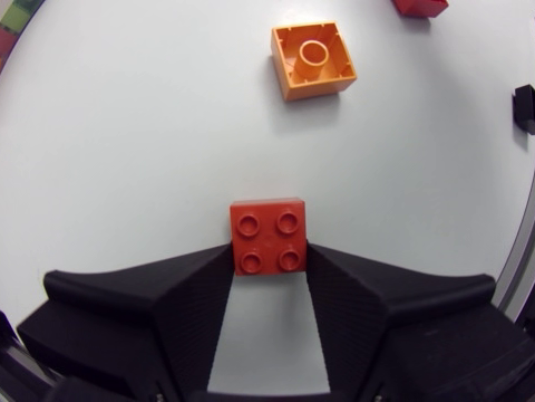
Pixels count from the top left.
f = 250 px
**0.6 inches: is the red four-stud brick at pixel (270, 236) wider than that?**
yes

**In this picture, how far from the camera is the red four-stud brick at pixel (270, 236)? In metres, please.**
0.105 metres

